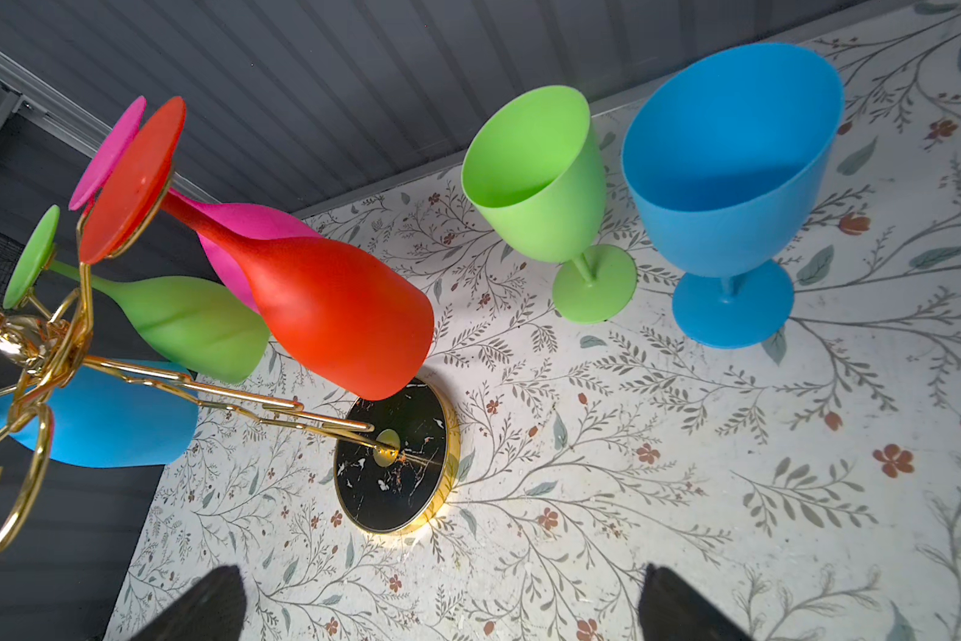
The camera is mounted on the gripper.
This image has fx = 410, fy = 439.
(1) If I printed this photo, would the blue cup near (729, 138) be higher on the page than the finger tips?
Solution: Yes.
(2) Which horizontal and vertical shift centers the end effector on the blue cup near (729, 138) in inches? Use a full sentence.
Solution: To aim the arm at the blue cup near (729, 138), jog it 6.2 inches right and 3.4 inches up.
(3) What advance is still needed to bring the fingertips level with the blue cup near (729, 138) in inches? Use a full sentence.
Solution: The gripper's remaining advance to be level with the blue cup near (729, 138) is 7.2 inches.
